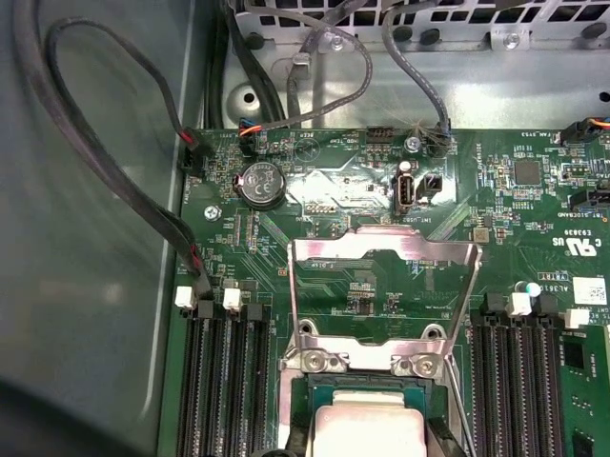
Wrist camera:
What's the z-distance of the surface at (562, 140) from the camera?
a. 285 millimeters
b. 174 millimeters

b

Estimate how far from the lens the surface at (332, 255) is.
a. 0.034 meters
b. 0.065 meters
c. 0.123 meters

c

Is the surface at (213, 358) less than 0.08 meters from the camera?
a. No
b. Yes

a

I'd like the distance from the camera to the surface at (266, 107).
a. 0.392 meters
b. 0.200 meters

b

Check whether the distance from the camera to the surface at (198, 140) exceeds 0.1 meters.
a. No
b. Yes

b

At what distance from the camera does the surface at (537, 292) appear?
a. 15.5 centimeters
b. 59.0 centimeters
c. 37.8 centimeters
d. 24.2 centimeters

a

